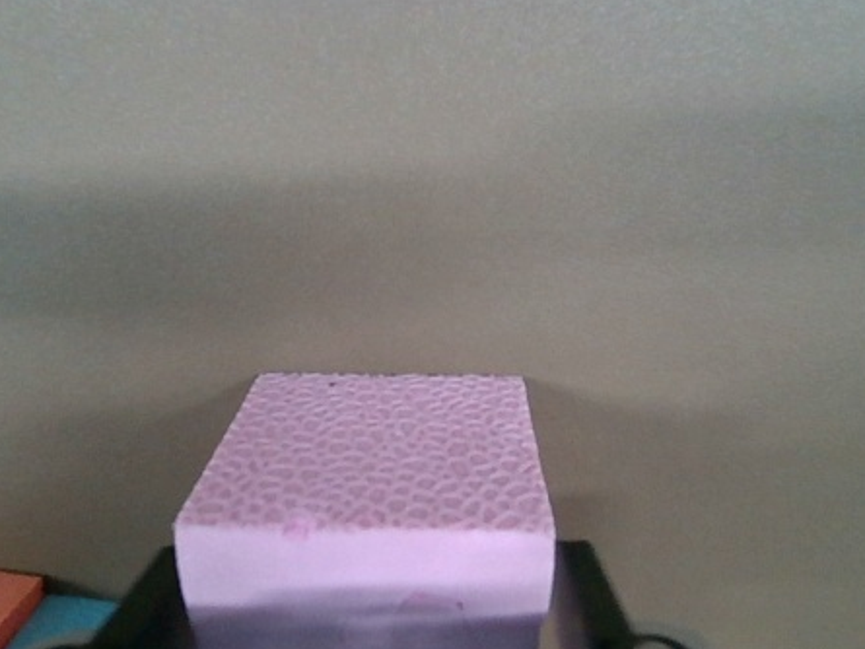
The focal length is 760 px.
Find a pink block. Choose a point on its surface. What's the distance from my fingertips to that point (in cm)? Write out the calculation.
Where the fingertips would meet: pixel (379, 564), depth ~ 16.4 cm
Pink block: pixel (366, 525), depth ~ 11.2 cm
Ahead = object depth - fingertip depth = 11.2 - 16.4 = -5.2 cm
Right of the fingertips ~ 0.2 cm
Down from the fingertips ~ -2.5 cm
Distance = sqrt(ahead**2 + right**2 + down**2) = sqrt((-5.2)**2 + 0.2**2 + (-2.5)**2) = 5.8 cm
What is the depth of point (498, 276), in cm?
16.1
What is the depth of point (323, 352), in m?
0.17
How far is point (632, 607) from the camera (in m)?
0.19
